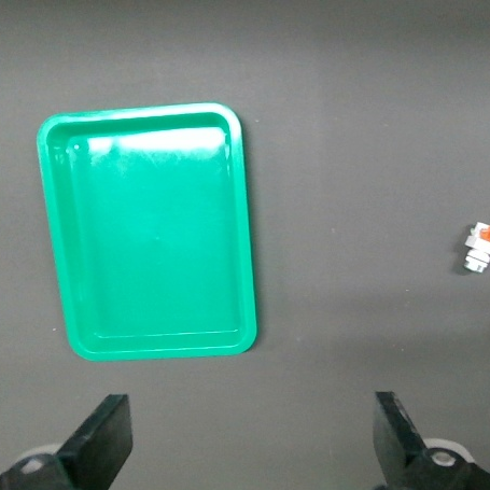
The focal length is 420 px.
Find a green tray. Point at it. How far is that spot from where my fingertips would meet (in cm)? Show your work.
Where the fingertips would meet: at (253, 420), depth ≈ 16.4 cm
Green tray: at (143, 183), depth ≈ 56.4 cm
Forward = object depth - fingertip depth = 56.4 - 16.4 = 40.0 cm
Right of the fingertips ≈ -17.4 cm
Down from the fingertips ≈ -17.0 cm
Straight-line distance = sqrt(forward^2 + right^2 + down^2) = sqrt(40.0^2 + (-17.4)^2 + (-17.0)^2) = 46.8 cm
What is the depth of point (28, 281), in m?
0.594
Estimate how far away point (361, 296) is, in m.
0.582
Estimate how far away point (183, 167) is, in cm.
55.7
